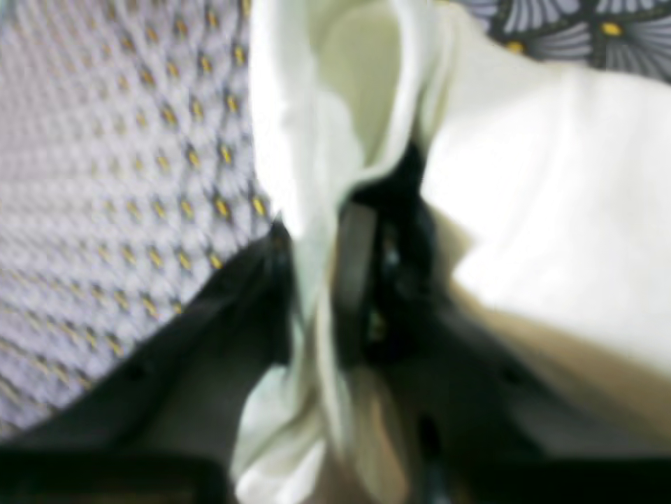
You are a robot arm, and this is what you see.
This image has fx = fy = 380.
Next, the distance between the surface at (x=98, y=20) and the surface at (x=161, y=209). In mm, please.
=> Around 191 millimeters
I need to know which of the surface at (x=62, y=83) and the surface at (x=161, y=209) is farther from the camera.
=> The surface at (x=62, y=83)
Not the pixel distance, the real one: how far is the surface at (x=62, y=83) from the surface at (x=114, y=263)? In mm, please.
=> Around 190 millimeters
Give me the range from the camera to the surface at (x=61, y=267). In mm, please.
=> Around 266 millimeters
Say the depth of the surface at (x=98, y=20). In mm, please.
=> Around 288 millimeters
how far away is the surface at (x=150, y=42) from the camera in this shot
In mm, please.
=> Around 243 millimeters
